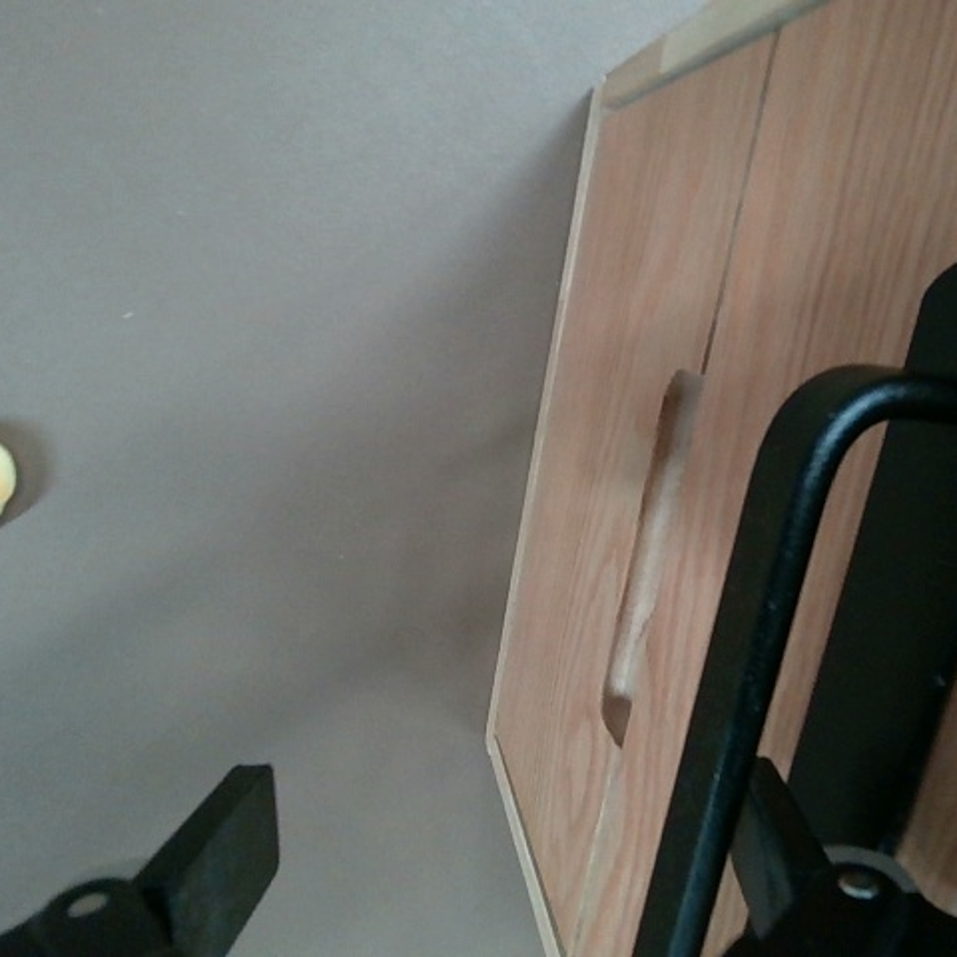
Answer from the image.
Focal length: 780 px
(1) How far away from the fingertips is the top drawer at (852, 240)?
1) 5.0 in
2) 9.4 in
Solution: 1
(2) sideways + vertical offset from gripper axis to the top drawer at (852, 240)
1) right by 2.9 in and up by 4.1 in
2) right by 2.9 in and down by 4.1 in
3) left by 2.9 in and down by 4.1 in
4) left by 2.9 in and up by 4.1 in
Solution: 1
